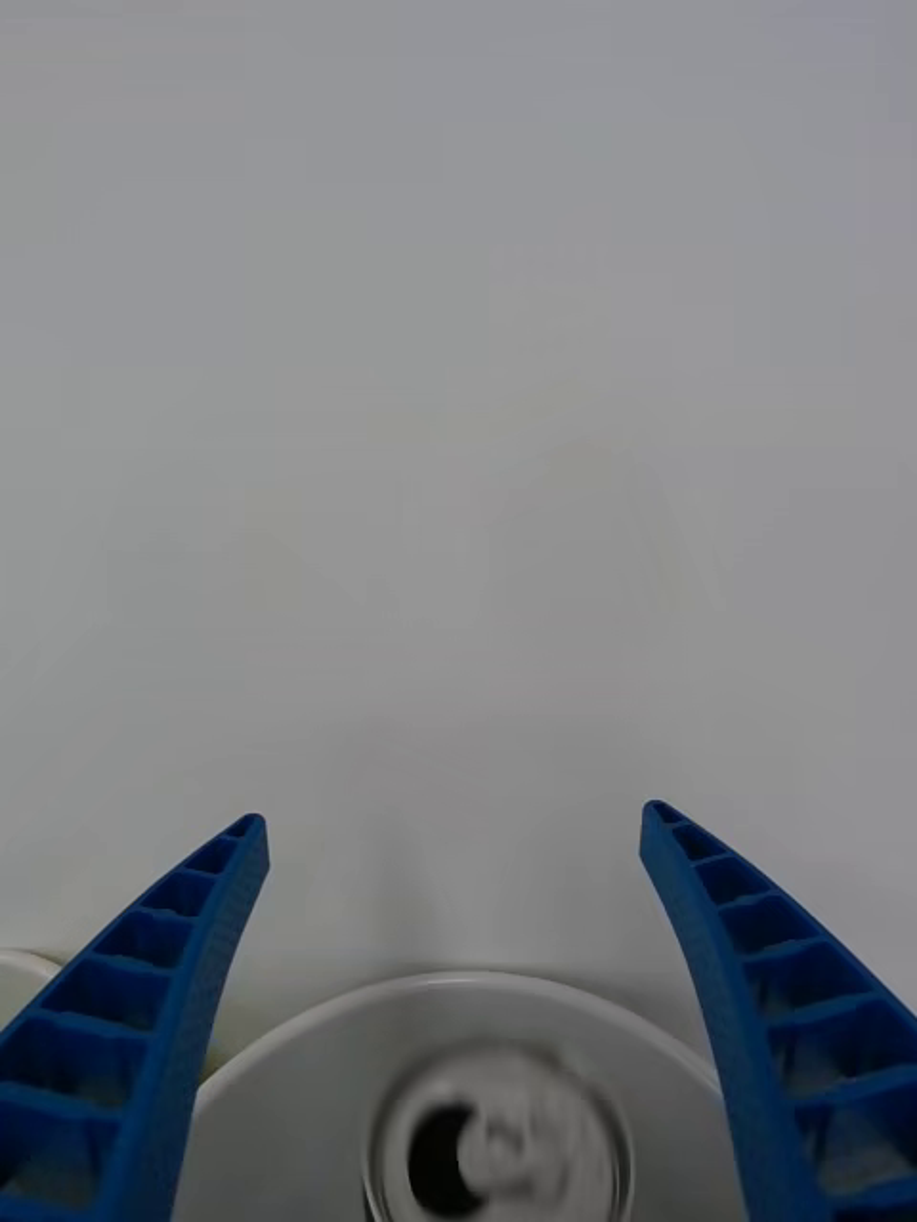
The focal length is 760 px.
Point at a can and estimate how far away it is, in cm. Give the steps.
Position in the image: (488, 1131)
Edges: (371, 1132), (627, 1132)
Span in pixels = 627 - 371 = 256 px
Actual span ≈ 8.9 cm
Depth = focal length × actual span / span in pixels = 760 × 8.9 / 256 = 26.4 cm
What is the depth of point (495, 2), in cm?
15.8
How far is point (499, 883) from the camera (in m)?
0.237
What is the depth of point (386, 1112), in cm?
26.3
